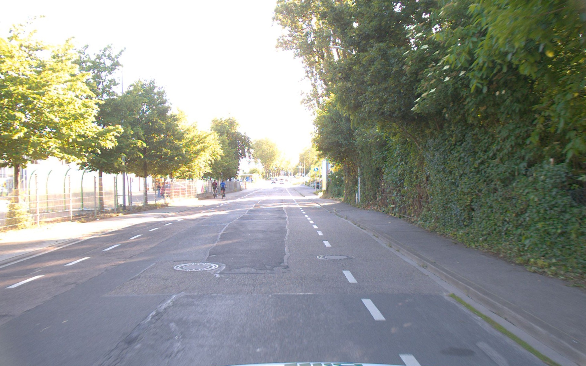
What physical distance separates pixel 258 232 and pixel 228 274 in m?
5.92

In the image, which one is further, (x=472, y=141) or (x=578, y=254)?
(x=472, y=141)

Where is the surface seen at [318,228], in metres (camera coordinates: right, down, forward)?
(0.63, 1.40, 14.98)

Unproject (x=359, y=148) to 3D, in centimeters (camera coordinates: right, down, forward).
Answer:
(311, -155, 2498)

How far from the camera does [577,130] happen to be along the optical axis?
8084 mm

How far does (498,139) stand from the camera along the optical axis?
10.0 meters

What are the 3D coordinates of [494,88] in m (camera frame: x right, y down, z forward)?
(3.79, -1.67, 9.48)

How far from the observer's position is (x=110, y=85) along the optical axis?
914 inches

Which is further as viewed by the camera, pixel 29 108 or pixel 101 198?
pixel 101 198

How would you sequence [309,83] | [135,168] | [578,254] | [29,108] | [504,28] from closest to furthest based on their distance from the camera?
[504,28] < [578,254] < [29,108] < [135,168] < [309,83]

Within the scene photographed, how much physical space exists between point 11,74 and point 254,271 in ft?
35.9

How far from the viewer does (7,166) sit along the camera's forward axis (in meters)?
15.8

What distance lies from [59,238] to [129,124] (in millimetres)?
15588

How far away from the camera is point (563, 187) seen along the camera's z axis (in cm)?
784

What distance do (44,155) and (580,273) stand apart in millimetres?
14448

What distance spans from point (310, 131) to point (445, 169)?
18363mm

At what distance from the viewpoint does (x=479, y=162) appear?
1090 cm

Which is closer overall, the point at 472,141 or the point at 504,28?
the point at 504,28

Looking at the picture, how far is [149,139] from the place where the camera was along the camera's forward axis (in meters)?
29.0

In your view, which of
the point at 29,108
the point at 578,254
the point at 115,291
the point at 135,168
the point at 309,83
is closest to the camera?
the point at 115,291

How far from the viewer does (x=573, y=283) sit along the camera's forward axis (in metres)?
6.63

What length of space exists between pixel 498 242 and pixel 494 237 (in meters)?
0.47

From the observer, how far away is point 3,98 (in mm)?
13758
